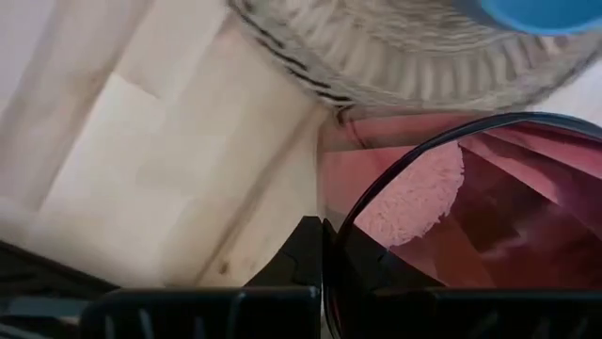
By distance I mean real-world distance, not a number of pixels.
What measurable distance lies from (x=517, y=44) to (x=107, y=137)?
33.7 cm

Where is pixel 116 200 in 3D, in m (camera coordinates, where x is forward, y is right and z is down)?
(0.244, -0.146, 0.023)

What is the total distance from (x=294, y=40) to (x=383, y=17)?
0.227 feet

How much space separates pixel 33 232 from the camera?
9.49 inches

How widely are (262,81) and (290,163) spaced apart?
0.228 feet

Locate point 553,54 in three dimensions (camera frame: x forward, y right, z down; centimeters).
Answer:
(25.9, 22.0, -10.1)

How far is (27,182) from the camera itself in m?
0.228

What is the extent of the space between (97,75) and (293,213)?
18.3cm

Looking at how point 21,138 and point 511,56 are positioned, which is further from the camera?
point 511,56

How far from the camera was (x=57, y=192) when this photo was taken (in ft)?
0.768

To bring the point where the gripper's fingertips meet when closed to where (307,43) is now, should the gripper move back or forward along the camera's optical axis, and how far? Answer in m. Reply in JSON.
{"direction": "forward", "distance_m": 0.115}

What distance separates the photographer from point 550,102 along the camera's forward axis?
27.6cm

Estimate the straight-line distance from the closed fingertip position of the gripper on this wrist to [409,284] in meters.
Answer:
0.051

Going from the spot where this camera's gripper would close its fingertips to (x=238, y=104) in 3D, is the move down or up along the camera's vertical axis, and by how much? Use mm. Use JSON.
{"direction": "up", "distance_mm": 70}

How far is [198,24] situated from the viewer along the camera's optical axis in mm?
211

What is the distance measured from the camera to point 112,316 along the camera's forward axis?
36 millimetres

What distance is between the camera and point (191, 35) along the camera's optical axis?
213 millimetres

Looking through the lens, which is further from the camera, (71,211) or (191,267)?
(191,267)

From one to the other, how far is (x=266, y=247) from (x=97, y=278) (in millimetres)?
149

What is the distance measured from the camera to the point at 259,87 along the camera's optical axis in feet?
0.761

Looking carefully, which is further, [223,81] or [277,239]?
[277,239]

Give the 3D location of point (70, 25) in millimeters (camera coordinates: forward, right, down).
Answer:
(200, -151, -96)

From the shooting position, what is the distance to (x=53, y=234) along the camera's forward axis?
244mm

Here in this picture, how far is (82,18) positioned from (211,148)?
0.119 meters

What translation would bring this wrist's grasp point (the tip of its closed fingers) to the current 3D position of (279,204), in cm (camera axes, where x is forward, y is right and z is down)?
(15.9, -2.7, 1.1)
